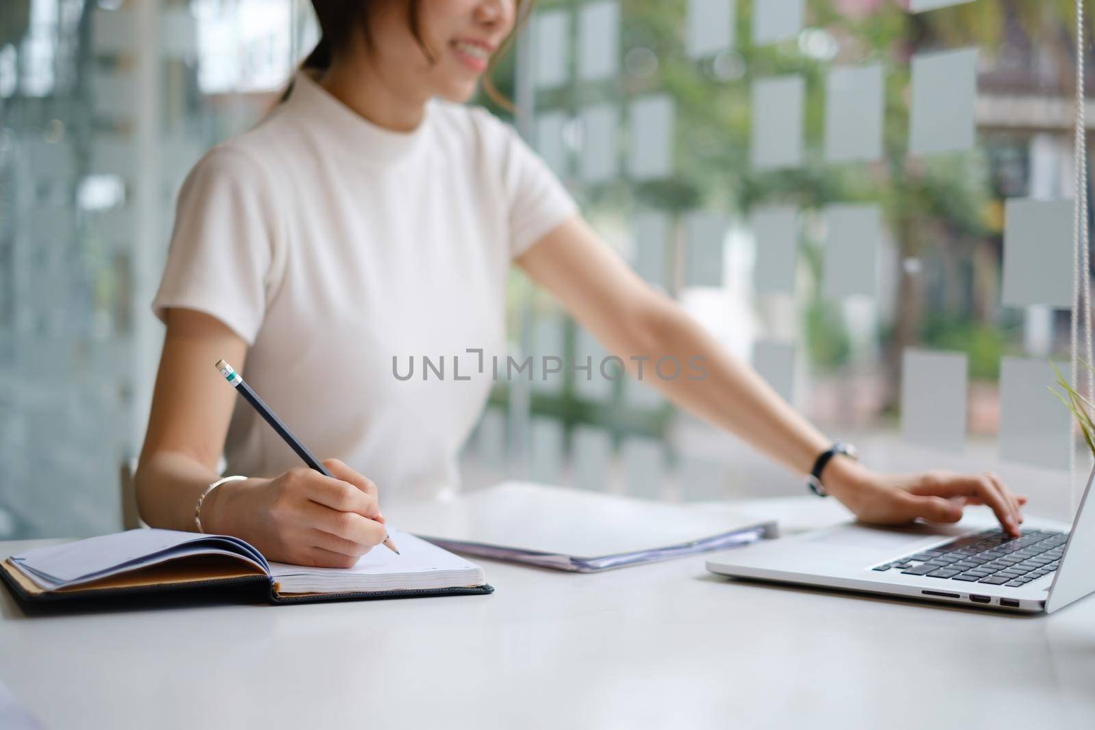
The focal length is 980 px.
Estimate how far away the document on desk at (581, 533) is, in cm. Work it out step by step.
Edges: (388, 511), (776, 535)
Physical span ~ 35.6 cm
Span in the image = sqrt((776 - 388)**2 + (535 - 511)**2) = 389 px
Depth = focal length * physical span / span in the image = 980 * 35.6 / 389 = 89.7 cm
